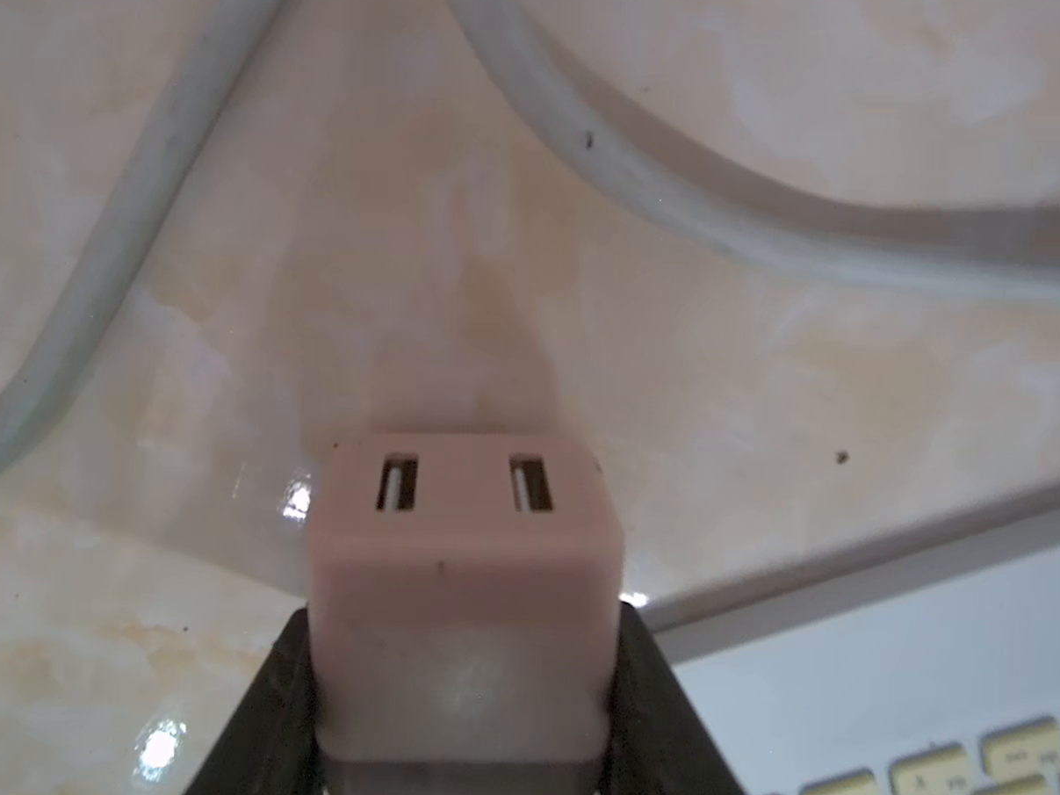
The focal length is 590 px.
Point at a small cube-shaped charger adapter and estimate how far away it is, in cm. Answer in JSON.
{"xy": [465, 542], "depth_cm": 6.9}
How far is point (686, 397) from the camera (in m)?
0.092
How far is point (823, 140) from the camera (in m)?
0.083
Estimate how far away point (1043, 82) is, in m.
0.081
